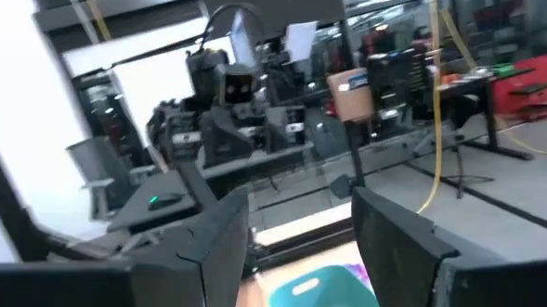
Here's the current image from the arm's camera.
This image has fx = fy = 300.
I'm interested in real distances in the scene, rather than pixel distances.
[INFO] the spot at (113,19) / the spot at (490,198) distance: 3.75 metres.
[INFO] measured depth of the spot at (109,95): 3.26 metres.
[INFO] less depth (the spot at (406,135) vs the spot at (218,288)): The spot at (218,288).
